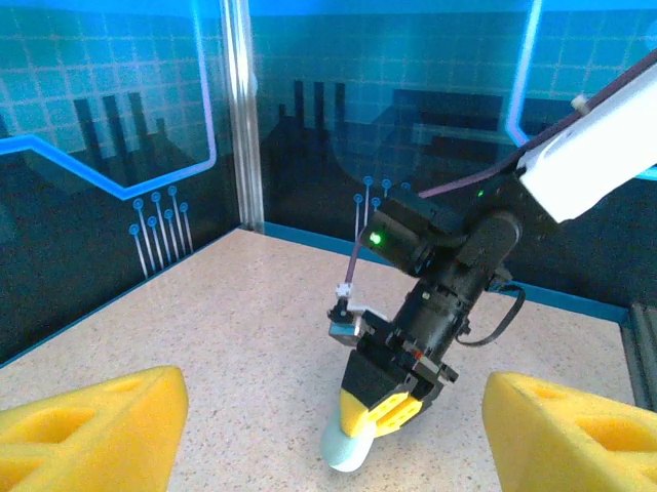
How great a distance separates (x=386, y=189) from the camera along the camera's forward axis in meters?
0.741

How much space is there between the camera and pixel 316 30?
678mm

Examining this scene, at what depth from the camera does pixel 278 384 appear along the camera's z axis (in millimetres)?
475

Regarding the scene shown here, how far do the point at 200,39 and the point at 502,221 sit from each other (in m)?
0.625

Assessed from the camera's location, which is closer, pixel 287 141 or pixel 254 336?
pixel 254 336

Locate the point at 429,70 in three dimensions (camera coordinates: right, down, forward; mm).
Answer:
(158, -274, 621)

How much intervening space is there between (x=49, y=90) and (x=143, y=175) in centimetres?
17.7

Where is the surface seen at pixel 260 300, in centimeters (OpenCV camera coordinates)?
(-10.7, 8.7, 62.8)

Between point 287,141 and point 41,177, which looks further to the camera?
point 287,141

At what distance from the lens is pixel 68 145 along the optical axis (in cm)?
54.1

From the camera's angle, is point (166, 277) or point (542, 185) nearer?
point (542, 185)

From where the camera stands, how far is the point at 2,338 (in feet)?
1.708

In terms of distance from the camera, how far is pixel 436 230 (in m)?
0.358

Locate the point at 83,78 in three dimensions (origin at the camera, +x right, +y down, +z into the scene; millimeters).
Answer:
(-334, -228, 539)

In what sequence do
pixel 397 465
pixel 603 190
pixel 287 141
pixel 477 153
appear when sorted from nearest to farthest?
pixel 603 190, pixel 397 465, pixel 477 153, pixel 287 141

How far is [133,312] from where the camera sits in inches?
23.67

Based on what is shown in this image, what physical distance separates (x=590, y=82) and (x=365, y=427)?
53.1cm

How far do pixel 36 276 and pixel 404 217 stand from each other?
50.4cm

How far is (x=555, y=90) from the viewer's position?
1.821 feet

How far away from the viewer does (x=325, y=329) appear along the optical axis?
1.854 feet

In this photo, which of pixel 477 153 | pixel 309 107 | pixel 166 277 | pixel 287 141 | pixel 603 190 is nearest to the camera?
pixel 603 190

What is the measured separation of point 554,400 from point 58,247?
64.4 cm

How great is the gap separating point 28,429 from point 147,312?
58.4cm
